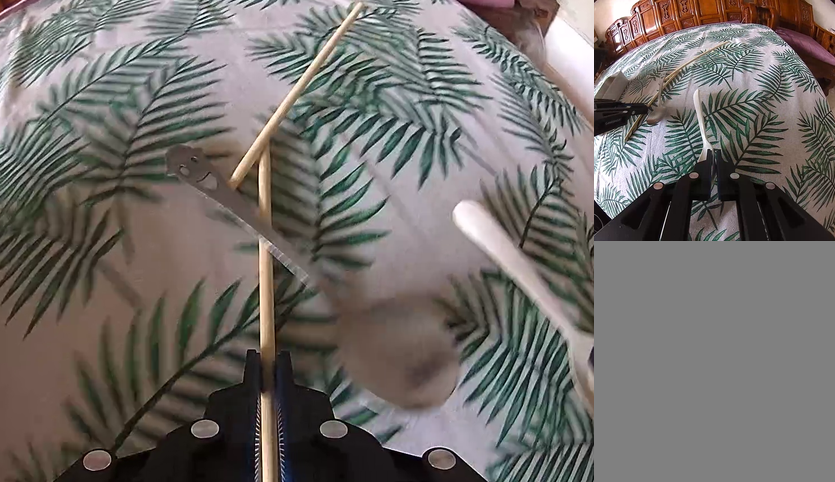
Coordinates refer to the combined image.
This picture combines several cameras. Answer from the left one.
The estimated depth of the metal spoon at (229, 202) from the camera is 5.8 in.
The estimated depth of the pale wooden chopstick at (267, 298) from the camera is 5.3 in.
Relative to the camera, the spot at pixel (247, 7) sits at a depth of 10.0 in.
